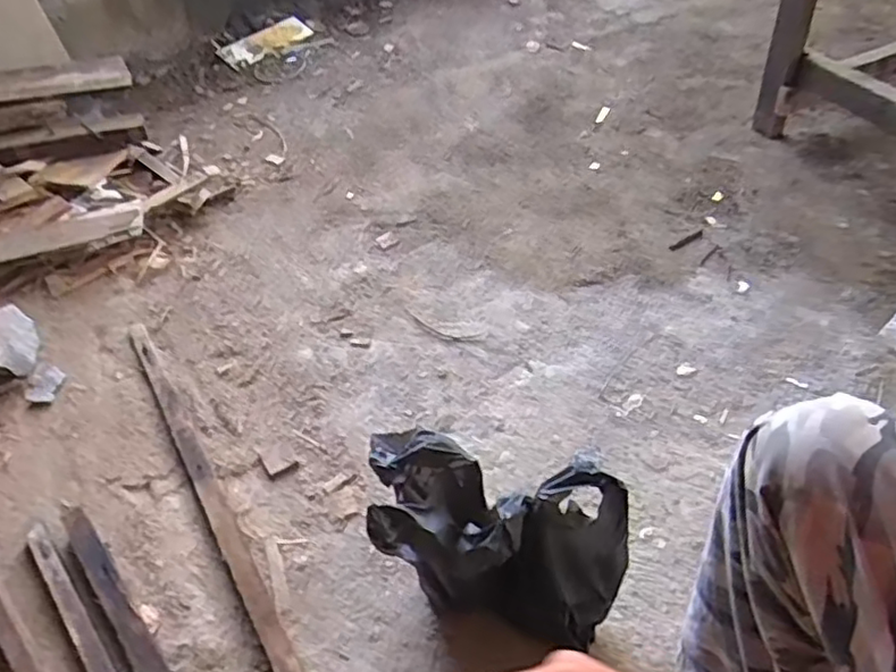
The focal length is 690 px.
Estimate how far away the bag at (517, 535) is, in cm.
77.6
